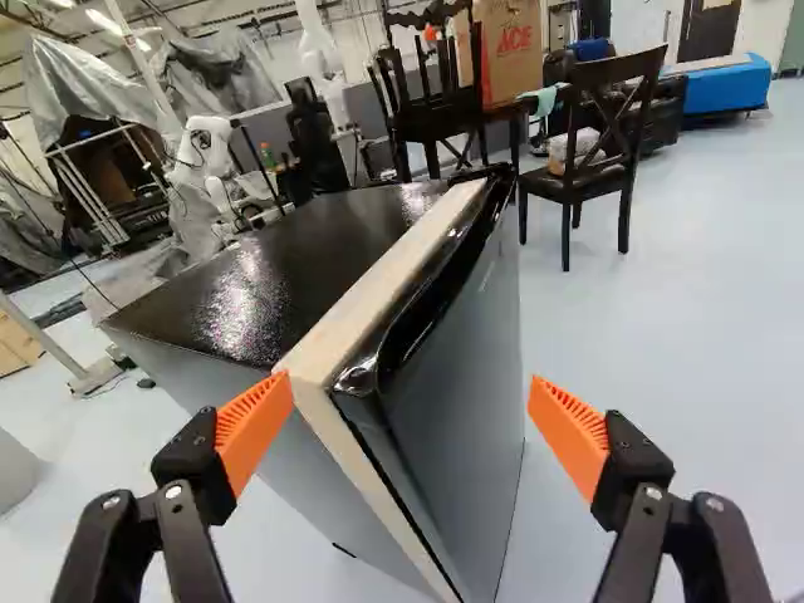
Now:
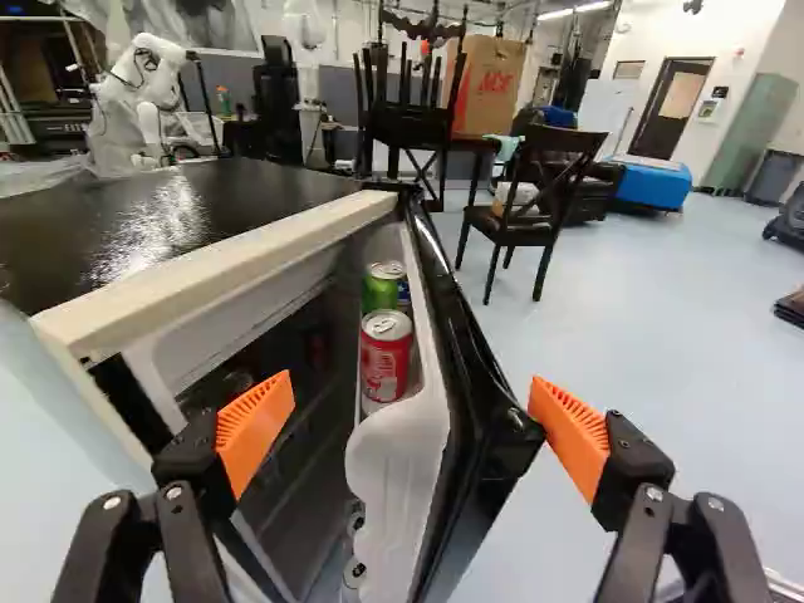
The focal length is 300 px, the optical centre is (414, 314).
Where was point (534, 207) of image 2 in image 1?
[599, 152]
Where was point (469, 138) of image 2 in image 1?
[500, 106]
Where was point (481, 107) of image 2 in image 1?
[506, 69]
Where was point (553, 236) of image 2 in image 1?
[630, 176]
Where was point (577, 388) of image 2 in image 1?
[706, 337]
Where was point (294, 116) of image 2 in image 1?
[331, 146]
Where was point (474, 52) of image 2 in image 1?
[485, 17]
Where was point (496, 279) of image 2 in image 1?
[572, 241]
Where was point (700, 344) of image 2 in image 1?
out of view
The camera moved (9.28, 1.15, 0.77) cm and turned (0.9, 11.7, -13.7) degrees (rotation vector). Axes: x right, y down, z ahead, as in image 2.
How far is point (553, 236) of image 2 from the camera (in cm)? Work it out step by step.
In image 1: (630, 176)
Lens distortion: small
Without the rotation = (630, 176) rotated by (-0.9, -11.7, 13.7) degrees = (569, 239)
Shift in x = 569 - 553 = 16 px
Pixels from centre = 569 - 414 = 155 px
Depth = (focal length × move right - pixels from centre × move ahead) / shift = (300 × 9.28 - 155 × 0.77) / 16 = (2784 - 119.35) / 16 = 2664.65 / 16 = 166.5 cm
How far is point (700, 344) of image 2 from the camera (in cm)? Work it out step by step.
In image 1: out of view, so can't triangulate
Depth by eye ≈ 161.2 cm
